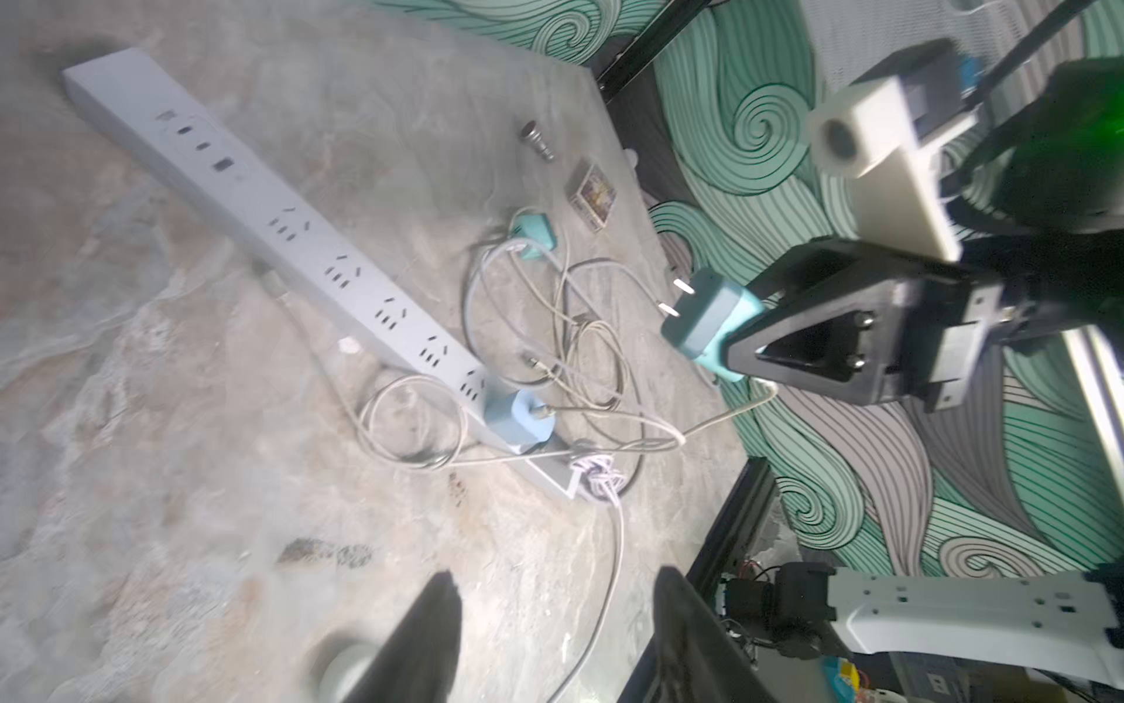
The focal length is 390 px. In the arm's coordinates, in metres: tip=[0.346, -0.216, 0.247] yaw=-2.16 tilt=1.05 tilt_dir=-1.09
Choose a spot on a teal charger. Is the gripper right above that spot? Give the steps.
Teal charger: pixel (720, 306)
Going straight down, the gripper lands at: (324, 553)
Offset right in the image ≈ 0.107 m
Offset up in the image ≈ 0.109 m
Image right, in the arm's axes = (cos(yaw), sin(yaw)) = (cos(-2.16), sin(-2.16)) = (-0.556, -0.831)
Image up, in the arm's axes = (-sin(yaw), cos(yaw)) = (0.831, -0.556)
Move = offset right · image right + offset up · image up = 0.107 · (-0.556, -0.831) + 0.109 · (0.831, -0.556) = (0.031, -0.150) m
Target = tip + move = (0.346, -0.216) + (0.031, -0.150) = (0.377, -0.366) m
Distance to move = √(0.031² + (-0.150)²) = 0.153 m
Lined up (within 0.02 m)? 0.153 ≥ 0.02, so no
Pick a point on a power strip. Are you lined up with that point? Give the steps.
Power strip: pixel (123, 91)
Going straight down, the gripper lands at: (324, 553)
Offset right in the image ≈ -0.165 m
Offset up in the image ≈ 0.242 m
Image right, in the arm's axes = (cos(yaw), sin(yaw)) = (cos(-2.16), sin(-2.16)) = (-0.556, -0.831)
Image up, in the arm's axes = (-sin(yaw), cos(yaw)) = (0.831, -0.556)
Move = offset right · image right + offset up · image up = -0.165 · (-0.556, -0.831) + 0.242 · (0.831, -0.556) = (0.293, 0.003) m
Target = tip + move = (0.346, -0.216) + (0.293, 0.003) = (0.639, -0.213) m
Distance to move = √(0.293² + 0.003²) = 0.293 m
Lined up (within 0.02 m)? 0.293 ≥ 0.02, so no
